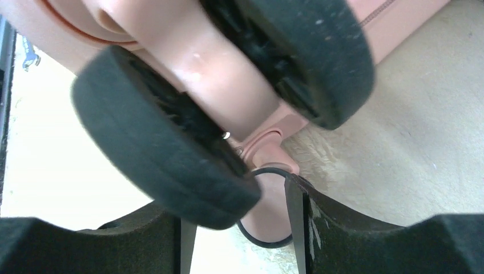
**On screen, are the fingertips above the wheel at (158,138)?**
no

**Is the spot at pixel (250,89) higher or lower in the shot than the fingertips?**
higher

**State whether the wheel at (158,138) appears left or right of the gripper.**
left

